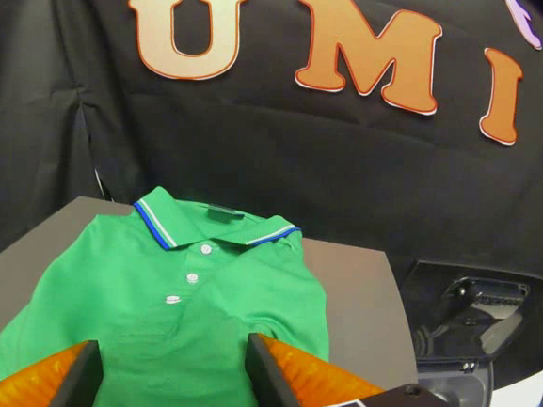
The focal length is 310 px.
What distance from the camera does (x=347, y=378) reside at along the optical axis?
103 mm

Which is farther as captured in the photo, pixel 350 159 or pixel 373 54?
pixel 350 159

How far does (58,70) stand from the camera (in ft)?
2.348

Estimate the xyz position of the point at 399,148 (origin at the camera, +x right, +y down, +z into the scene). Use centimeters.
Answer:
(36.3, -16.9, 78.9)

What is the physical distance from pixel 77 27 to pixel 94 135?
18.06 inches

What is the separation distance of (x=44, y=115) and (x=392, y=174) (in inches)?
40.77

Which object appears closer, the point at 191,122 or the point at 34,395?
the point at 34,395

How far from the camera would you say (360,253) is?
348 mm

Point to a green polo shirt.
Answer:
(163, 314)

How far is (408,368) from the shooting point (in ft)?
0.649

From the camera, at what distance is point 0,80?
53.4cm

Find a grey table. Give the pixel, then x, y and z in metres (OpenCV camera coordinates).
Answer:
(360,295), at (0.092, 0.097, 0.280)

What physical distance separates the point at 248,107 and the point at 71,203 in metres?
0.592

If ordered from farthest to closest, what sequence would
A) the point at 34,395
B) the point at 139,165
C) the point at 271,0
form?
the point at 139,165 → the point at 271,0 → the point at 34,395

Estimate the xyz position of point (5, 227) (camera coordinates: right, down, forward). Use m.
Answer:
(-0.769, 0.073, 0.655)

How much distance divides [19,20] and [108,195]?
0.804m

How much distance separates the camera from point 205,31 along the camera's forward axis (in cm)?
71.2

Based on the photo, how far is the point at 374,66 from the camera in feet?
2.276

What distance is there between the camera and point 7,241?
26.39 inches
